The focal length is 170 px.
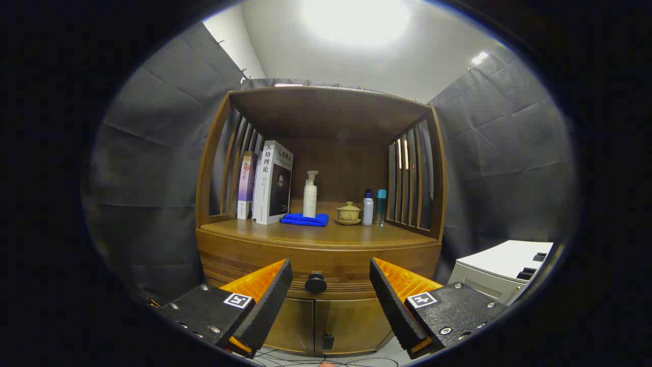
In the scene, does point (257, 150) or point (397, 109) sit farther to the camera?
point (257, 150)

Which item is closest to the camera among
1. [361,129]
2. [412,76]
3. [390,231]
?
[390,231]

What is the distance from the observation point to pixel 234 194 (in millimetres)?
437

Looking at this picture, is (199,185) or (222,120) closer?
(199,185)

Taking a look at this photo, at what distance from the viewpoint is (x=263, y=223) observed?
418 millimetres

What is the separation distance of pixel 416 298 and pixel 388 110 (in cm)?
46.5

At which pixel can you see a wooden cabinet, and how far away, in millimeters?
[318,250], 279 millimeters

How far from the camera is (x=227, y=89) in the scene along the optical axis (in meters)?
0.95

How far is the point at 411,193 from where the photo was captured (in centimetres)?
45.9

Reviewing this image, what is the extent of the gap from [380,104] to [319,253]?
41.7 cm

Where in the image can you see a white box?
(502, 272)

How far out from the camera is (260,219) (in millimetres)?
419

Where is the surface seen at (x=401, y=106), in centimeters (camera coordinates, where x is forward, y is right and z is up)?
(35.2, 18.3, 24.9)

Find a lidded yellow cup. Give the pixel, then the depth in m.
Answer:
(349, 212), 0.522 m

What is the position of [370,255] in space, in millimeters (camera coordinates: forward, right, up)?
(284, 74, -139)

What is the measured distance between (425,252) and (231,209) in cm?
51.9

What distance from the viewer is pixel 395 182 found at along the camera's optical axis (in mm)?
618

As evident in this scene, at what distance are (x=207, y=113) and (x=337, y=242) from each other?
1.22 meters

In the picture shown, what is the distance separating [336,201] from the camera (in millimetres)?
653

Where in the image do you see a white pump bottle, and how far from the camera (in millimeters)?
[309,196], 536 millimeters

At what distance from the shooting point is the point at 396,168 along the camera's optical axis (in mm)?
578

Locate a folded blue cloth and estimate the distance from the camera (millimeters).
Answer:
[305,219], 484 millimeters
